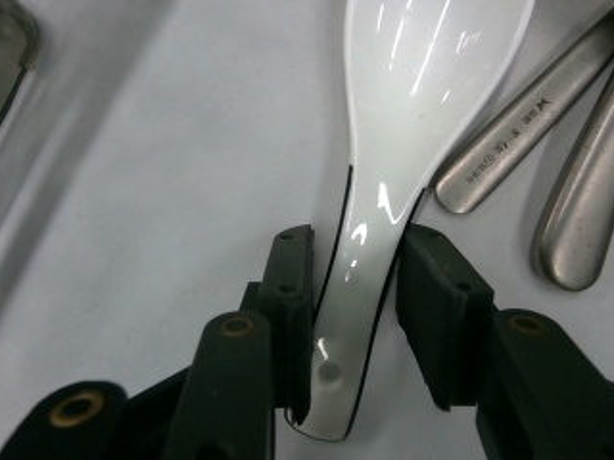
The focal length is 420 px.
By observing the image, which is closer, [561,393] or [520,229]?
[561,393]

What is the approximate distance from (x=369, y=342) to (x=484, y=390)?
0.116 feet

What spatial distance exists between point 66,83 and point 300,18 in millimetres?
67

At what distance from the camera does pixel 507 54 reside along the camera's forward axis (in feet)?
0.314

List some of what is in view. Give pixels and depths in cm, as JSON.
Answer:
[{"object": "white ceramic spoon", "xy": [415, 87], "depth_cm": 9.3}]

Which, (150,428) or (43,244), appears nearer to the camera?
(150,428)

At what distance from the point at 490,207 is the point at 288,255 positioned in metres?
0.061

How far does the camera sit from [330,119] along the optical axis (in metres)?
0.113

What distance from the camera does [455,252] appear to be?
0.270ft

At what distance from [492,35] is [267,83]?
2.25 inches

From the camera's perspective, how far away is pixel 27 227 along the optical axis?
11.5 cm

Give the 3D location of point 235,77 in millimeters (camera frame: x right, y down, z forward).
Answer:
(-20, -42, 114)

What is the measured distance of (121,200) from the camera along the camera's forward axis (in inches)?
4.50

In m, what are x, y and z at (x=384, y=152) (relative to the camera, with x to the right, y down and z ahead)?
(0.018, -0.018, 0.094)

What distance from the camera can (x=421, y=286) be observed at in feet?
0.269

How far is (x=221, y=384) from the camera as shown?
56 millimetres

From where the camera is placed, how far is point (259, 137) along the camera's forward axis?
11.4 centimetres
